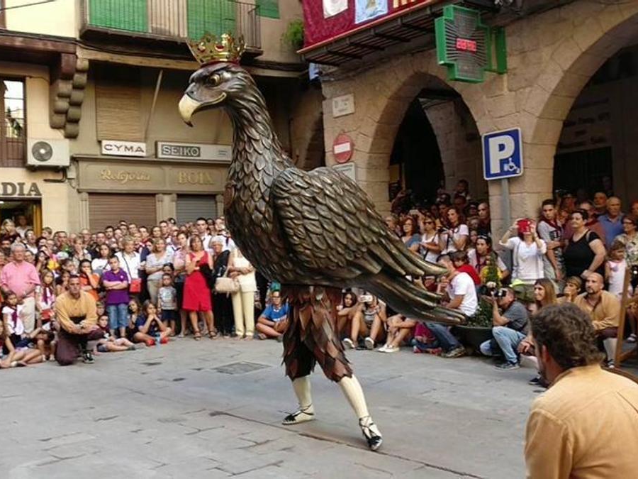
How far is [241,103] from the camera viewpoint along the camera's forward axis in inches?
223

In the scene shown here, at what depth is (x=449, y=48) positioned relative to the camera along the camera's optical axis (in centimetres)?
1071

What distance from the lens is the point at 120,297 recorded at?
11.4m

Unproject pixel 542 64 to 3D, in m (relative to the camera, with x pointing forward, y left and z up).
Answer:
(10.86, -3.40, 2.67)

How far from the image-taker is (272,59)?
59.7ft

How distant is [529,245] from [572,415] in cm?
756

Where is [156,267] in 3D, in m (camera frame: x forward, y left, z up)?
(12.09, 2.79, -0.49)

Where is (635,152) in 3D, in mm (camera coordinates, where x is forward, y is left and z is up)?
(13364, -5912, 1629)

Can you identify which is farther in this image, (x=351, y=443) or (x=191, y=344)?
(x=191, y=344)

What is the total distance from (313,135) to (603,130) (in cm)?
758

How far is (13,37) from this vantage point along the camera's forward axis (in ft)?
49.2

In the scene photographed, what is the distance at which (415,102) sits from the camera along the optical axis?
59.4 ft

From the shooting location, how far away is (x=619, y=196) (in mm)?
13579

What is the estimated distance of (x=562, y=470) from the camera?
85.7 inches

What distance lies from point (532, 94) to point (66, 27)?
10.5 m

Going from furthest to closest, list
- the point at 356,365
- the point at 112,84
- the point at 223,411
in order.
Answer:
the point at 112,84 > the point at 356,365 > the point at 223,411

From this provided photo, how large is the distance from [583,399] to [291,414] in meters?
4.15

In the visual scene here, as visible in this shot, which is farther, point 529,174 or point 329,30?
point 329,30

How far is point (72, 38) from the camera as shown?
51.9 feet

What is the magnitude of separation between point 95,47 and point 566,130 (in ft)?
34.4

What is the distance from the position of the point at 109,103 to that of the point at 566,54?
11.1 m

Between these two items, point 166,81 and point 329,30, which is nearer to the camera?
point 329,30

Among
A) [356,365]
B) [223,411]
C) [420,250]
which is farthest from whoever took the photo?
[420,250]
